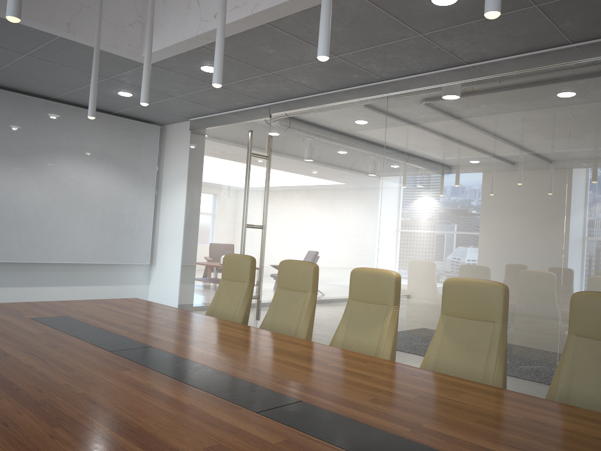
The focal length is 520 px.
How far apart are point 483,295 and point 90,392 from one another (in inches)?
92.4

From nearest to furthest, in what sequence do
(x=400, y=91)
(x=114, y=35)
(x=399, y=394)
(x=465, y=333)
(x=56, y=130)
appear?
1. (x=399, y=394)
2. (x=465, y=333)
3. (x=114, y=35)
4. (x=400, y=91)
5. (x=56, y=130)

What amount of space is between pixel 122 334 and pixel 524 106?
4.11 m

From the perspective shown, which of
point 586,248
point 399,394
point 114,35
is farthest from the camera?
point 114,35

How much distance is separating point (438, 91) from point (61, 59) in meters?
4.34

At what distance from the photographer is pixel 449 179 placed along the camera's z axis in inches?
215

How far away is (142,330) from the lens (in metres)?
3.52

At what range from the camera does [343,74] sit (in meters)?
5.94

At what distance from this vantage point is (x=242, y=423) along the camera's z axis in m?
1.91

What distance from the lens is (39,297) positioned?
8110mm

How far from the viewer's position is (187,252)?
866 cm

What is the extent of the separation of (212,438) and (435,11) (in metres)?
3.75

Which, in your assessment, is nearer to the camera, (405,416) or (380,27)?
(405,416)

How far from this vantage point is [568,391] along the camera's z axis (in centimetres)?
285

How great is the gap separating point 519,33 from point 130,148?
257 inches

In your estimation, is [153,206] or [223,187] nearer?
[223,187]

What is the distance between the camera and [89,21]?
5335 millimetres

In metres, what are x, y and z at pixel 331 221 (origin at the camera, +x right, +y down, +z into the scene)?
(0.39, -0.06, 6.55)

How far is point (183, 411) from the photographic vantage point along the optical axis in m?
1.99

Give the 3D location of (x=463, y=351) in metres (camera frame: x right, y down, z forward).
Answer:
(1.04, 0.80, 3.32)

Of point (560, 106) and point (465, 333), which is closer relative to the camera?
point (465, 333)

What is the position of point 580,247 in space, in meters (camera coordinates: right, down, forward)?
(2.46, 0.19, 4.56)

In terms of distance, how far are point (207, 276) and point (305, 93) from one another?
10.8ft
